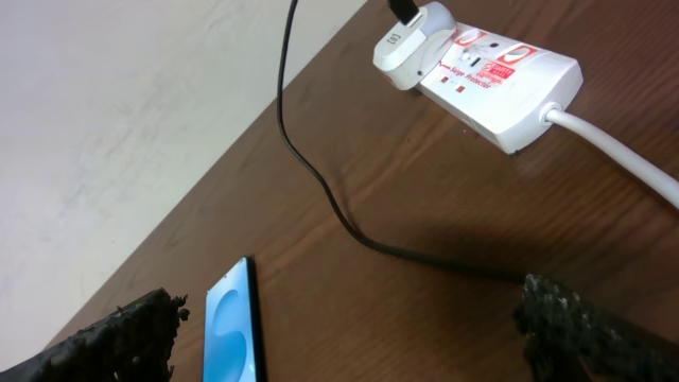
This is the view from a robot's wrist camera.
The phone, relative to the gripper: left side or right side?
Left.
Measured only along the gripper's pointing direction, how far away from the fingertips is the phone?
Approx. 14.5 centimetres.
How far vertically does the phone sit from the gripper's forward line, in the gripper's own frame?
17.9 centimetres down.
